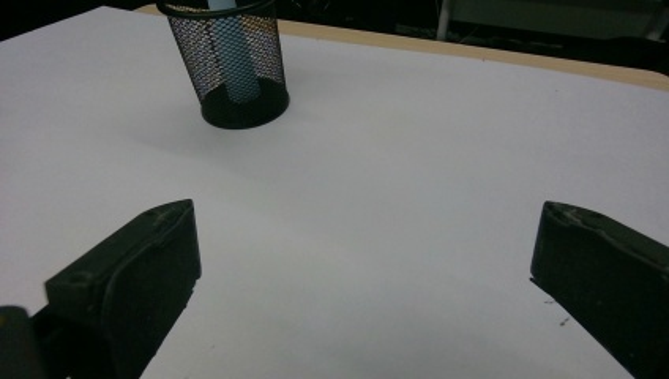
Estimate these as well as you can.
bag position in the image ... Not in the image.
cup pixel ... (237, 75)
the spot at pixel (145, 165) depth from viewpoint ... 27.0 cm.
